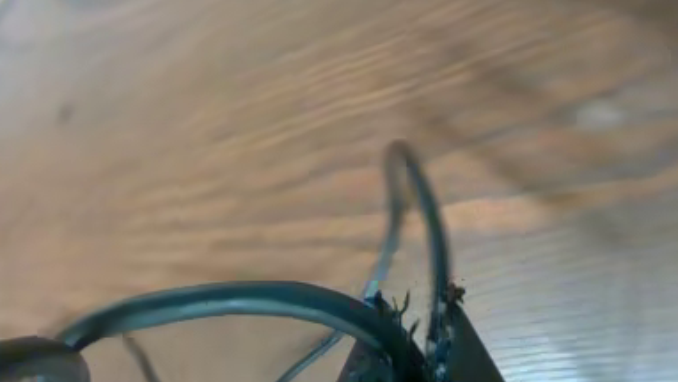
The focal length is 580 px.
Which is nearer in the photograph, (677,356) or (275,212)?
(677,356)

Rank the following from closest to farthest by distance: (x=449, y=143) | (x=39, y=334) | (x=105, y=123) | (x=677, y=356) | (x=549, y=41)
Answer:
(x=677, y=356) → (x=549, y=41) → (x=449, y=143) → (x=105, y=123) → (x=39, y=334)

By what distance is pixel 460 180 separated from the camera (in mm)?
277

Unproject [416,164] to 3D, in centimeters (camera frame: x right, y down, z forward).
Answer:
(4.0, -1.4, 29.0)

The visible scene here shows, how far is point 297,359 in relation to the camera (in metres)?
0.33

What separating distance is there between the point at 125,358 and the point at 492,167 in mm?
281

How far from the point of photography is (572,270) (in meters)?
0.25

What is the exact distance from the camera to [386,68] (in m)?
0.30

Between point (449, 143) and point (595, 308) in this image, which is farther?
point (449, 143)

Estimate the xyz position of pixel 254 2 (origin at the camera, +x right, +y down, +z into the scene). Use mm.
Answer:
(-51, -116, 353)

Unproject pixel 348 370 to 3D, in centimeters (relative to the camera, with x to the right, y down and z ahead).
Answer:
(0.2, 2.4, 8.0)

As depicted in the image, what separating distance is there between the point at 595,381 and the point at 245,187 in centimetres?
21.5

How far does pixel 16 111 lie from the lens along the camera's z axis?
1.609ft

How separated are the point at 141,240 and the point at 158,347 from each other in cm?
7.0

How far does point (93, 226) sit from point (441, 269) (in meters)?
0.27

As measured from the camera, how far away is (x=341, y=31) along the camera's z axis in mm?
317

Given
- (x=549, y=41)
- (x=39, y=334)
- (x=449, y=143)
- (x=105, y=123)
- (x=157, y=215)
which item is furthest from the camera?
(x=39, y=334)

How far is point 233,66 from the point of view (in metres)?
0.36

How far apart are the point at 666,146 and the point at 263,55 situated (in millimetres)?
227

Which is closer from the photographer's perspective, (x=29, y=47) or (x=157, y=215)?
(x=157, y=215)

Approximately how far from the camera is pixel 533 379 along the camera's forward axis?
256 mm

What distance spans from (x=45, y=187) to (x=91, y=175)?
55 millimetres

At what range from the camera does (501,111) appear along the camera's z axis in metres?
0.27
